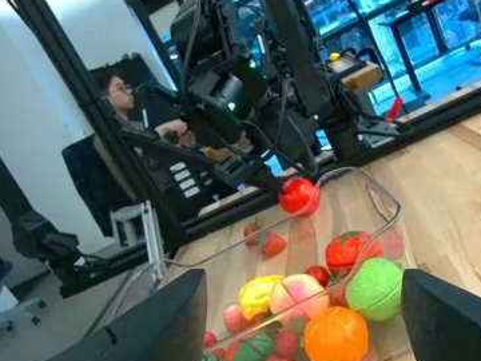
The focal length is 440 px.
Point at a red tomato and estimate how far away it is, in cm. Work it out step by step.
Pixel: (301, 194)
Endpoints: (279, 197), (319, 197)
Apparent span = 319 − 279 = 40 px
Real span ≈ 6.0 cm
Distance = focal length × real span / apparent span = 440 × 6.0 / 40 = 66.0 cm
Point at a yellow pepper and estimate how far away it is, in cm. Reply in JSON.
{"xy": [254, 294], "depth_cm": 37.6}
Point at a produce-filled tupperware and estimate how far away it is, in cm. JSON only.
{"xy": [298, 350], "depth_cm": 31.5}
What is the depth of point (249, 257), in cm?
62.5
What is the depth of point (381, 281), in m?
0.299
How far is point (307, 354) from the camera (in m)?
0.313
